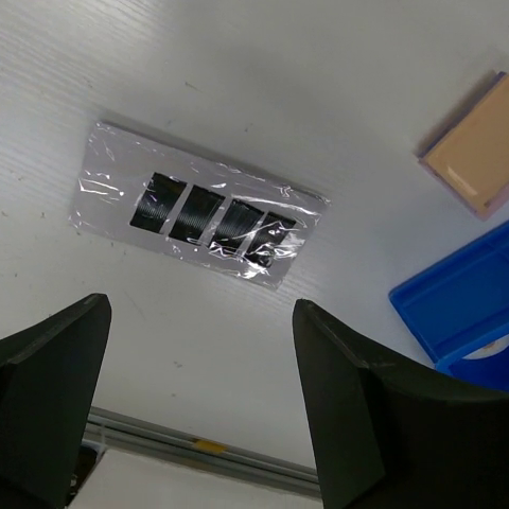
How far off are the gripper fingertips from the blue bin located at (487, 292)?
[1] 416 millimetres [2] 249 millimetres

2

